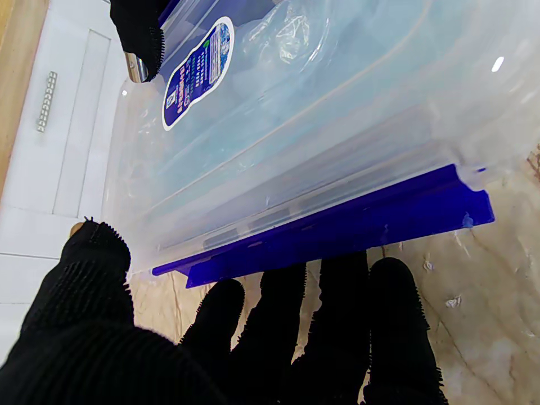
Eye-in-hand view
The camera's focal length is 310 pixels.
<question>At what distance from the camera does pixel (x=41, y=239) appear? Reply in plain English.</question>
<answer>About 31.3 centimetres.</answer>
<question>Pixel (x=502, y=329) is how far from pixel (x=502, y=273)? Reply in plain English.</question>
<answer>1.9 centimetres or so.</answer>
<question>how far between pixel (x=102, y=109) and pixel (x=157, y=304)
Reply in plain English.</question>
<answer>Straight line: 27.2 centimetres.</answer>
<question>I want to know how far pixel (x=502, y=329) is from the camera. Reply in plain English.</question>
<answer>Pixel (x=502, y=329) sits about 11.4 centimetres away.</answer>
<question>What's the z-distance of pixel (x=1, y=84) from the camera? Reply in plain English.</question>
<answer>30.8 centimetres from the camera.</answer>
